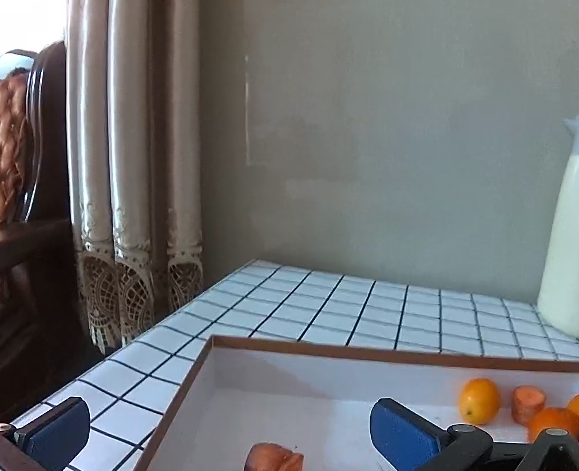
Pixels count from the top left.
[INFO] the surface at (328, 281) depth value: 593 mm
[INFO] depth of the surface at (214, 101): 668 mm
[INFO] distance between the surface at (328, 281) and the surface at (499, 333): 245 mm
[INFO] the surface at (307, 185) depth from viewpoint: 647 mm
[INFO] estimated depth of the surface at (499, 333): 449 mm
[INFO] the surface at (142, 203) camera range: 589 mm
